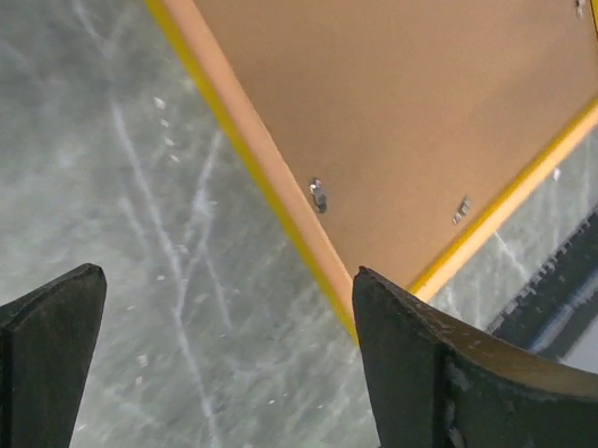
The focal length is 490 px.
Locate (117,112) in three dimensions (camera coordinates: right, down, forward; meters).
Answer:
(-0.091, -0.056, 0.237)

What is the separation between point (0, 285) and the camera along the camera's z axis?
0.223 meters

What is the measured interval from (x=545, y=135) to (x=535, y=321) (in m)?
0.178

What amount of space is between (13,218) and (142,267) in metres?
0.070

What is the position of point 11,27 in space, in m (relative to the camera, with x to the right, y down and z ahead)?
(-0.128, -0.088, 0.204)

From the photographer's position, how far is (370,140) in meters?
0.327

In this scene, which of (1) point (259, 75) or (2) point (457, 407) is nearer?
(2) point (457, 407)

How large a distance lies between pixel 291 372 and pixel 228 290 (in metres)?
0.083

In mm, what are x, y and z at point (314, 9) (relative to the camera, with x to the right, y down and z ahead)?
(9, -125, 285)

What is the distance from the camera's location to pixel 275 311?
318 millimetres

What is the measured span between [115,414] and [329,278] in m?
0.152

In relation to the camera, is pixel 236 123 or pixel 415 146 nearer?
pixel 236 123

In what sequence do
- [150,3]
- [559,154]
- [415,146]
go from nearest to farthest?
[150,3]
[415,146]
[559,154]

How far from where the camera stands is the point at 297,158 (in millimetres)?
292

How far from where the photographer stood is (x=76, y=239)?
0.238 meters

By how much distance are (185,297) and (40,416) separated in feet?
0.600

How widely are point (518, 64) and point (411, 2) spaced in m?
0.122

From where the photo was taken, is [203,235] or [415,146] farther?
[415,146]

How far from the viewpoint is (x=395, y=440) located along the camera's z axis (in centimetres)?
10.9

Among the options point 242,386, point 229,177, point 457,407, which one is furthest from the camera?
point 242,386

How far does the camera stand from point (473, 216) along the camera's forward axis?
1.303 ft

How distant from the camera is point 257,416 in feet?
1.082

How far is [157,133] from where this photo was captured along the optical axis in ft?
0.822
